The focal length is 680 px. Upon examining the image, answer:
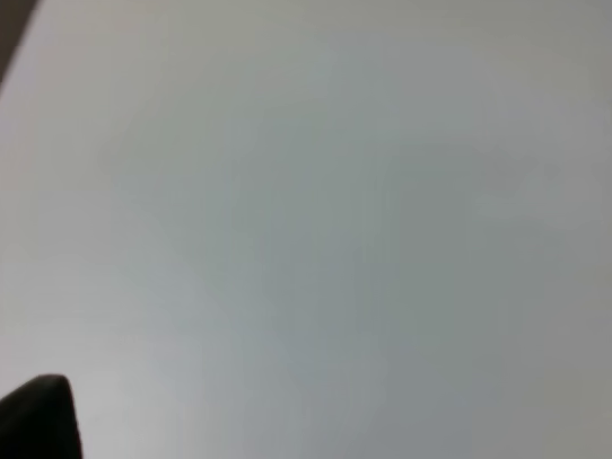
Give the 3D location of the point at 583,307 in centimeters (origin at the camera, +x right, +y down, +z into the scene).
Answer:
(16.1, 4.5, 39.5)

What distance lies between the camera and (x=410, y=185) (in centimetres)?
43.8

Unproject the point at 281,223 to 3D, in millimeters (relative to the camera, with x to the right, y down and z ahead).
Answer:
(-15, -3, 419)

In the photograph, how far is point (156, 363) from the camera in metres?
0.37

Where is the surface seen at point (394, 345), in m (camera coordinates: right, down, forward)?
(0.049, 0.065, 0.379)

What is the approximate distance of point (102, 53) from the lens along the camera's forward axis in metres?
0.49

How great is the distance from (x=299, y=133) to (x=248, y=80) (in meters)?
0.06

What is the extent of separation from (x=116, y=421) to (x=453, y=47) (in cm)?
34.4

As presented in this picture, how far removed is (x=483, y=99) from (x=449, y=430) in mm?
236

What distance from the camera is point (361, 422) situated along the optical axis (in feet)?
1.17

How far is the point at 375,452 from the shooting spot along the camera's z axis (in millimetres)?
348

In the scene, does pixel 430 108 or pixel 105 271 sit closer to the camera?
pixel 105 271

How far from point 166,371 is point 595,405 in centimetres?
22.9

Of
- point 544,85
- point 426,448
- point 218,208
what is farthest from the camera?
point 544,85

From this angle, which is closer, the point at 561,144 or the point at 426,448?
the point at 426,448

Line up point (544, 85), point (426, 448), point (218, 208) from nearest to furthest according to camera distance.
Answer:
point (426, 448), point (218, 208), point (544, 85)

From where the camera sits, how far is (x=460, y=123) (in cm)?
46.6

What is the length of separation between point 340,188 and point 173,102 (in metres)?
0.13

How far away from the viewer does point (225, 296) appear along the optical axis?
0.39m

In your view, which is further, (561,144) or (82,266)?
(561,144)

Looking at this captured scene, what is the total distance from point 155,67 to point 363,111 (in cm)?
14.7

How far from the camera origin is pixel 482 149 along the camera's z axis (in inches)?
17.92

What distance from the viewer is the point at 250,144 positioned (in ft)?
1.48
